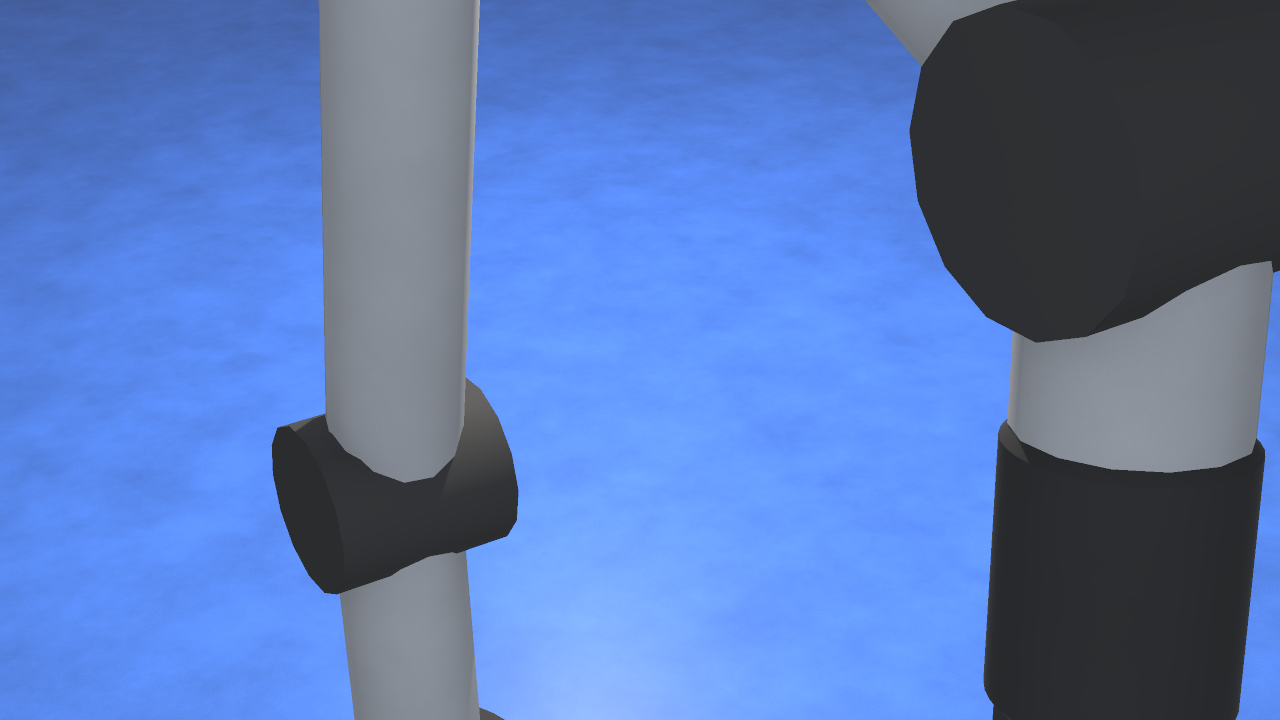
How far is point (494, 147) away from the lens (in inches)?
68.47

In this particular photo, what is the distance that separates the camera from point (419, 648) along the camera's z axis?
0.860 meters

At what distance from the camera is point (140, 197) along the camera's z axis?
1.659 metres

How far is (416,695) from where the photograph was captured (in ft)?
2.853

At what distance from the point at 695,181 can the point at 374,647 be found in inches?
33.57

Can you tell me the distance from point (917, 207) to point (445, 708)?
2.691 feet

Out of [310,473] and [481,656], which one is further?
[481,656]

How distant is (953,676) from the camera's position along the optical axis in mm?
1023

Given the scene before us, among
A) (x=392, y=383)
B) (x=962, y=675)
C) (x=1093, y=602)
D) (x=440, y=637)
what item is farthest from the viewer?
(x=962, y=675)

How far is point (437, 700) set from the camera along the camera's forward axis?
2.869 feet

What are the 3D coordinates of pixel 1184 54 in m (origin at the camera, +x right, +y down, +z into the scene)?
(0.113, -0.063, 0.410)

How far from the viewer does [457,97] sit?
0.720 m

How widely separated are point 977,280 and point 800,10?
1.662 m

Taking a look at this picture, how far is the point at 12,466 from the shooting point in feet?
4.111

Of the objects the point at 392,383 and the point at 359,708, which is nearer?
the point at 392,383

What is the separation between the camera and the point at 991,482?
3.927ft

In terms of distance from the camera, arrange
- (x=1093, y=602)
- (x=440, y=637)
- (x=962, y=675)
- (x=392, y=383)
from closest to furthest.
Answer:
(x=1093, y=602) → (x=392, y=383) → (x=440, y=637) → (x=962, y=675)

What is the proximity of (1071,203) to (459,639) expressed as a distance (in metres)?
0.509

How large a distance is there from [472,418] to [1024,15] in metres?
0.459

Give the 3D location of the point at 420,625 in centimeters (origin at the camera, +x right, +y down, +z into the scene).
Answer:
(-9.5, 11.5, 85.5)

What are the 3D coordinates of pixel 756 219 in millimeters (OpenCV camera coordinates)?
(93, -112, 1575)

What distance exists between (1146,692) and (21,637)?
776 millimetres
